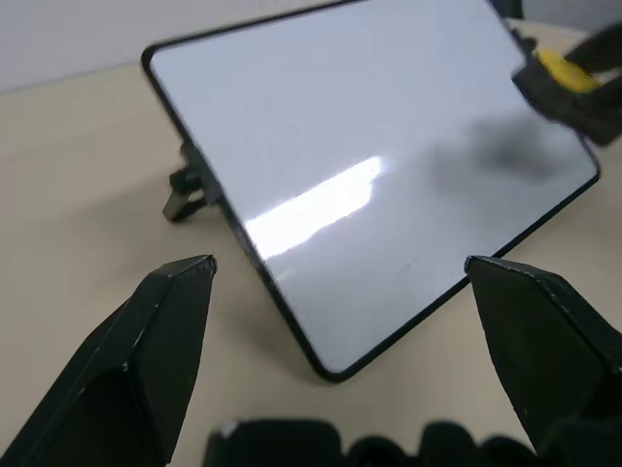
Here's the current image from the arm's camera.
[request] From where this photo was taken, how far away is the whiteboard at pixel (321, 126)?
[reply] About 22.0 cm from the camera.
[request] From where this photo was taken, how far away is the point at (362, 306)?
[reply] About 20.1 cm from the camera.
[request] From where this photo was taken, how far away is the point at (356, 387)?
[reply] About 20.1 cm from the camera.
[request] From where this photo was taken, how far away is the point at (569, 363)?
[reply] About 6.5 cm from the camera.
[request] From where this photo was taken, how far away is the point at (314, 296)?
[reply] About 19.4 cm from the camera.
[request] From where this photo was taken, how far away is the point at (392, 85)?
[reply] About 24.7 cm from the camera.
